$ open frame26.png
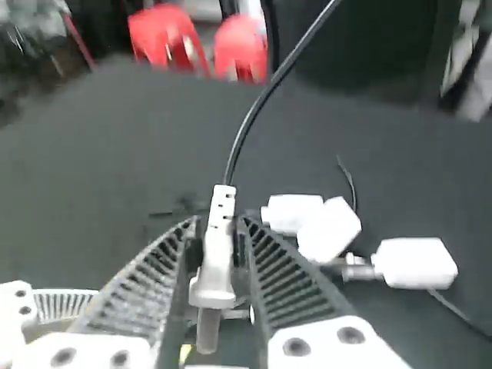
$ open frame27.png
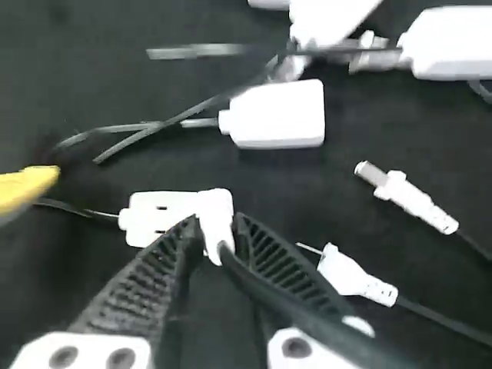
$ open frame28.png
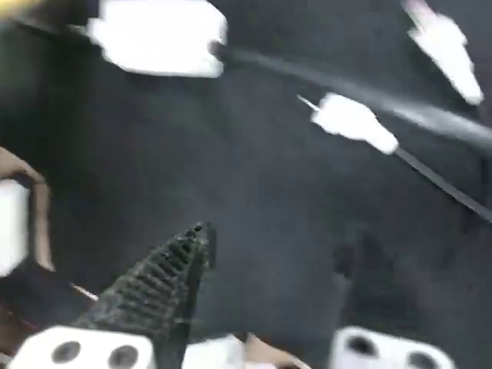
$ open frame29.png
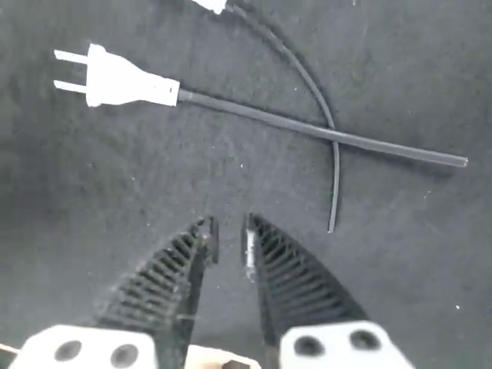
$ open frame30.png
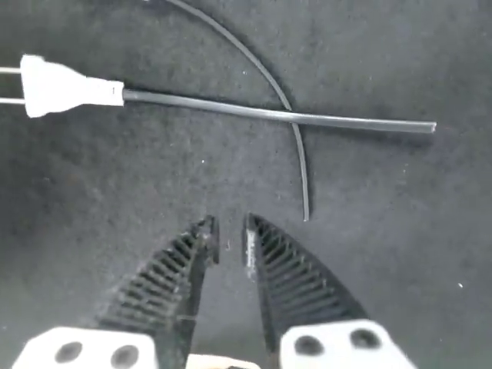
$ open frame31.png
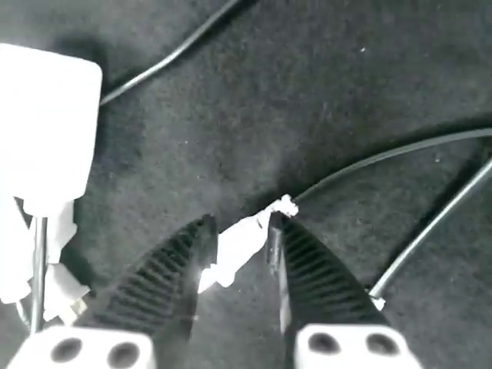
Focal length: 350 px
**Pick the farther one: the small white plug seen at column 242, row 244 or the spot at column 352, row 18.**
The small white plug seen at column 242, row 244

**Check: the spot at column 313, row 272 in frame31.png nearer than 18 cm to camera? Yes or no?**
Yes

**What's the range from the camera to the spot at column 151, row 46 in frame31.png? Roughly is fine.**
12 cm

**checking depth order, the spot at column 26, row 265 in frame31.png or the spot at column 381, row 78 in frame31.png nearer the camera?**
The spot at column 381, row 78 in frame31.png

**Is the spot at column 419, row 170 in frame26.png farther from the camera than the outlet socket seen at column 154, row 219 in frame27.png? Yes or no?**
Yes

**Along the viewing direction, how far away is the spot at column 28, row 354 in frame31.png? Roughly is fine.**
7 cm

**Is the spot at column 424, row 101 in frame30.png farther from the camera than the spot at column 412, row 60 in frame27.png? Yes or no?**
No

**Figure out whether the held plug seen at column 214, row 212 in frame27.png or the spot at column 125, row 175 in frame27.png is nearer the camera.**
The held plug seen at column 214, row 212 in frame27.png

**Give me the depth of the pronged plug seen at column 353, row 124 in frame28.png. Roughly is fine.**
18 cm

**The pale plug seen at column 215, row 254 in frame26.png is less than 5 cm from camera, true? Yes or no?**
No

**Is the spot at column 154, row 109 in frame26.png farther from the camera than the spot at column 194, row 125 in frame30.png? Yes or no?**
Yes

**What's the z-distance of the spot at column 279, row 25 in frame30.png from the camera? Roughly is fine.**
15 cm

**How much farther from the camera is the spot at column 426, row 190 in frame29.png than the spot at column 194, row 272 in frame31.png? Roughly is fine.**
7 cm

